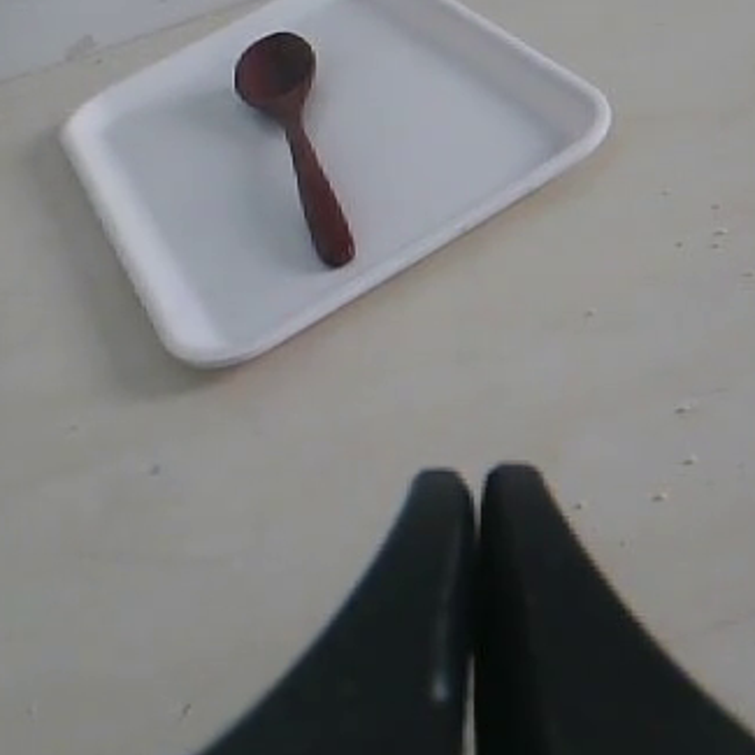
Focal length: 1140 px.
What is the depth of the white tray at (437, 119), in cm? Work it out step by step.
True size: about 19.8 cm
Edge pixels: (121, 255), (516, 42)
Size in pixels = sqrt((516 - 121)^2 + (255 - 42)^2) = 449 px
Depth = focal length * true size / size in pixels = 1140 * 19.8 / 449 = 50.3 cm
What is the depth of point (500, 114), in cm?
49.7
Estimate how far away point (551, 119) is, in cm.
48.1
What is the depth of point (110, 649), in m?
0.339
